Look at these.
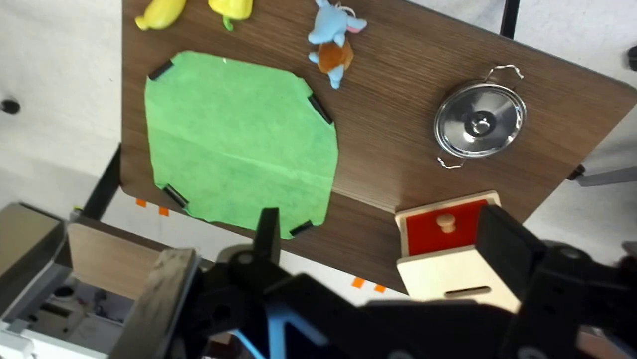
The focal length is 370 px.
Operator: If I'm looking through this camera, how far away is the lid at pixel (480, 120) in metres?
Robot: 0.445 m
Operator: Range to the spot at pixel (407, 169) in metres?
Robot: 0.531 m
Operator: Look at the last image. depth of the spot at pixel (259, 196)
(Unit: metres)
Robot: 0.608 m
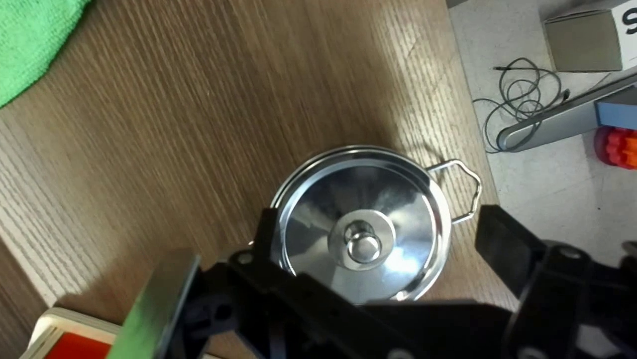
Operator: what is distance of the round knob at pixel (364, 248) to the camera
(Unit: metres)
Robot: 0.187 m
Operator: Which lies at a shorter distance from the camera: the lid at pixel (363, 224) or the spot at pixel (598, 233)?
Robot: the lid at pixel (363, 224)
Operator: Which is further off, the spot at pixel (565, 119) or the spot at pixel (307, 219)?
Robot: the spot at pixel (565, 119)
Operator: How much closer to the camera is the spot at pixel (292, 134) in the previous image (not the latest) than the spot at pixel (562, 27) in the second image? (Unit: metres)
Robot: 0.342 m
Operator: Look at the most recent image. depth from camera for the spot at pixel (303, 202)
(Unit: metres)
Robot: 0.191 m
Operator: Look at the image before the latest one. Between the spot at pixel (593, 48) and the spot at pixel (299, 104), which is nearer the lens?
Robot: the spot at pixel (299, 104)
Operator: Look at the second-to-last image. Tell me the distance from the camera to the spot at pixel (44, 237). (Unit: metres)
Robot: 1.746 m
